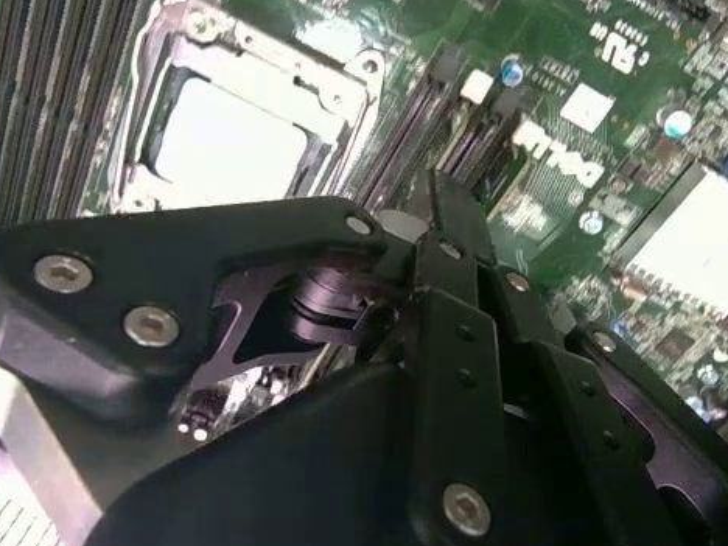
**Estimate how far from the lens the spot at pixel 669,542 is.
A) 4.8 cm
B) 7.2 cm**
B)

**The spot at pixel 526,263 is how far from the camera?
A) 12.7 cm
B) 22.5 cm**
B)

**The spot at pixel 448,338 is how far from the camera?
A) 9.3 cm
B) 4.7 cm**
A)

